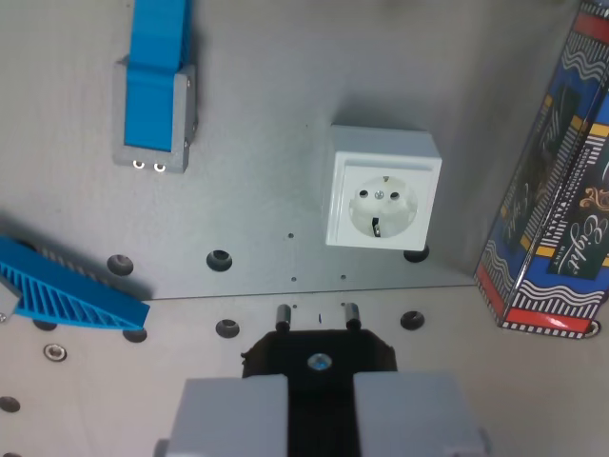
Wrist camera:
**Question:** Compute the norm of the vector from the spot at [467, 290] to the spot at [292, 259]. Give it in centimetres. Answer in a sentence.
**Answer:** The distance from the spot at [467, 290] to the spot at [292, 259] is 13.0 cm.

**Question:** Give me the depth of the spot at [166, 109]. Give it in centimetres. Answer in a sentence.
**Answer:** Seen from the camera, the spot at [166, 109] lies at a depth of 31.7 cm.

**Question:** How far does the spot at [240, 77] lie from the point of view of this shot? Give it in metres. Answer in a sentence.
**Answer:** The distance from the camera to the spot at [240, 77] is 0.348 m.

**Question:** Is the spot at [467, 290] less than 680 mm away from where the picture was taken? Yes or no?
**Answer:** Yes

